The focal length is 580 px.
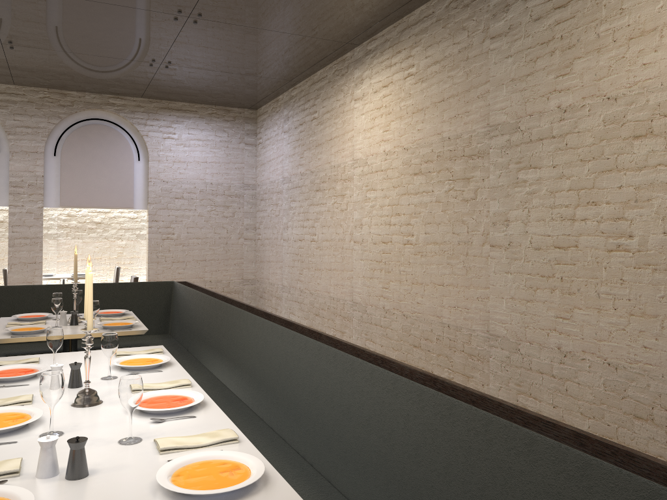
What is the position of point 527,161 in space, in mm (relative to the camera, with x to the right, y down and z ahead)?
(1526, -504, 4544)

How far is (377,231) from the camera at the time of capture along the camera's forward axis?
21.9ft

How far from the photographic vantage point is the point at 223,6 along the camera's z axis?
594 centimetres

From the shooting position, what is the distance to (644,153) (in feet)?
11.9

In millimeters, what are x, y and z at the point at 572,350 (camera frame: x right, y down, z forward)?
(1706, 892, 4124)

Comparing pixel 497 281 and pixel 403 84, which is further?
pixel 403 84

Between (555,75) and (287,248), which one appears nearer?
(555,75)

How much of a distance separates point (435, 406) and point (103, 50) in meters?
7.03

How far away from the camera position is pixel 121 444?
6.67 ft

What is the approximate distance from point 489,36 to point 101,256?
870cm

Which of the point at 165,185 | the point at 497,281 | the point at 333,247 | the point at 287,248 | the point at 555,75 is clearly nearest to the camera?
the point at 555,75

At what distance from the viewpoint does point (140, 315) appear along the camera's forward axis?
19.8 feet

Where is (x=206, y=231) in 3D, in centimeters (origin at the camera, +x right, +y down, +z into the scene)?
(-229, 10, 1045)

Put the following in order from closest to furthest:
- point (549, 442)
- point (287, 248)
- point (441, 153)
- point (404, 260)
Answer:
1. point (549, 442)
2. point (441, 153)
3. point (404, 260)
4. point (287, 248)

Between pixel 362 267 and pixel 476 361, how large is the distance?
2.24m

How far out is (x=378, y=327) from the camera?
21.8 feet

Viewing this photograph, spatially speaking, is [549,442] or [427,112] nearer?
[549,442]

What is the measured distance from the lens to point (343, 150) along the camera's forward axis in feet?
24.7

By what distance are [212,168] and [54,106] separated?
275cm

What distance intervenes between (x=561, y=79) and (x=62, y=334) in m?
3.73

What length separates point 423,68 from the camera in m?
5.88

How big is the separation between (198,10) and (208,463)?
5.31m

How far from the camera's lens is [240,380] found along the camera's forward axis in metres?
3.76
